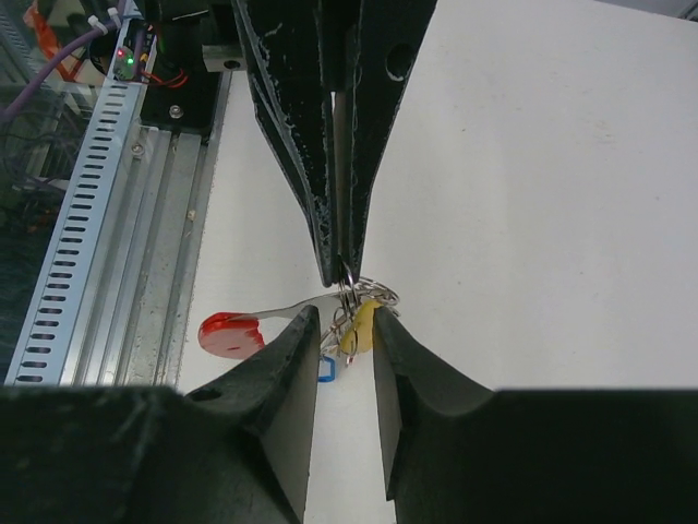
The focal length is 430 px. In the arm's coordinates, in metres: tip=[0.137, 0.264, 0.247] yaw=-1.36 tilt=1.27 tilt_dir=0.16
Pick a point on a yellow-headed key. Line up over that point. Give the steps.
Yellow-headed key: pixel (362, 324)
Spot straight below the gripper: (341, 323)
Offset right in the image ≈ 0.008 m
Offset up in the image ≈ 0.000 m
Image right, in the arm's axes = (cos(yaw), sin(yaw)) = (cos(-1.36), sin(-1.36)) = (0.209, -0.978)
Image up, in the arm's axes = (-sin(yaw), cos(yaw)) = (0.978, 0.209)
Move = offset right × image right + offset up × image up = 0.008 × (0.209, -0.978) + 0.000 × (0.978, 0.209) = (0.002, -0.008) m
New position = tip + move = (0.137, 0.264) + (0.002, -0.008) = (0.139, 0.256) m
Distance to move = √(0.002² + (-0.008)²) = 0.008 m
Already lined up (within 0.02 m)? 0.008 < 0.02, so yes
